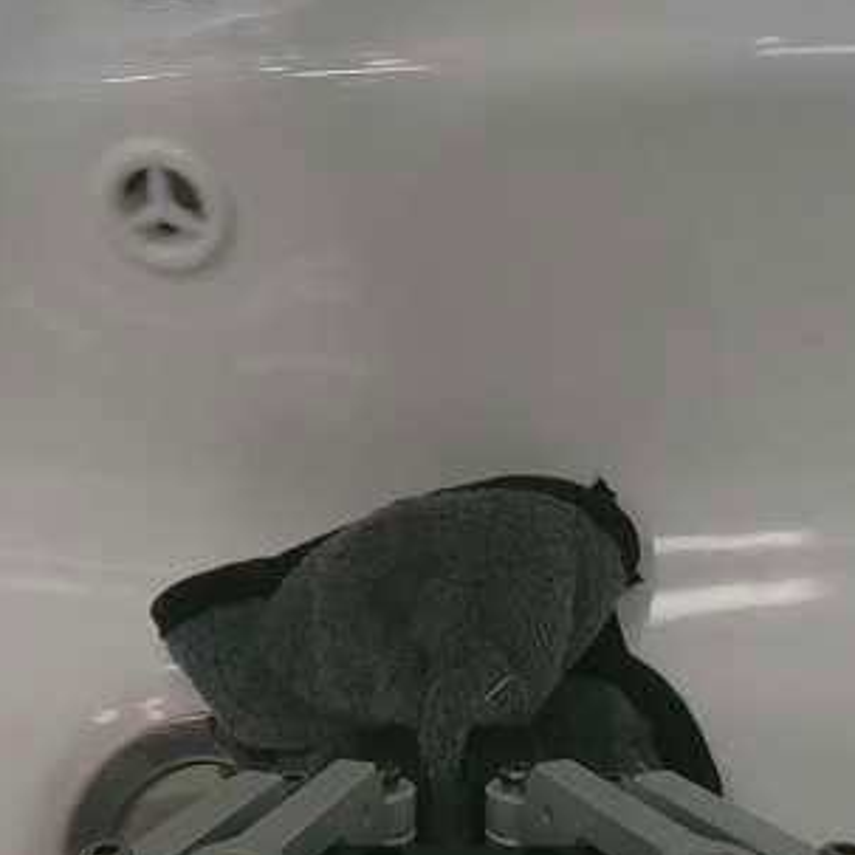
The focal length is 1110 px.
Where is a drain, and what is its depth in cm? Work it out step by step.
Location: (165, 213)
Endpoints: (148, 142), (180, 271)
Apparent span = sqrt((180 - 148)^2 + (271 - 142)^2) = 133 px
Physical span ≈ 2.7 cm
Depth = focal length * physical span / apparent span = 1110 * 2.7 / 133 = 22.5 cm
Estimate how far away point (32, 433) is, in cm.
26.8
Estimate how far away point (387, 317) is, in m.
0.232
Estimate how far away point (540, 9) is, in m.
0.211
